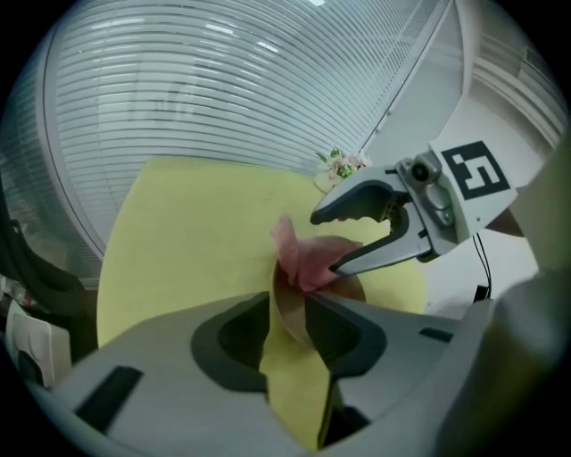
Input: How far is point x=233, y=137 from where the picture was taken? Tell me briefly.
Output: About 30.7 centimeters from the camera.
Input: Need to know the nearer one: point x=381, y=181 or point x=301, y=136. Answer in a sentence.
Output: It's point x=381, y=181.
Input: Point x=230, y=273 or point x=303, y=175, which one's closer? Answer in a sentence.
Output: I'd say point x=230, y=273.
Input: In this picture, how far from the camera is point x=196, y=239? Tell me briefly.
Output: Depth: 16.1 centimeters.
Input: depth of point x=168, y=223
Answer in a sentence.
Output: It's 15.2 centimeters away.
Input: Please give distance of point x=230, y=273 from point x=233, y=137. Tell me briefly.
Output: Close to 34.4 centimeters.
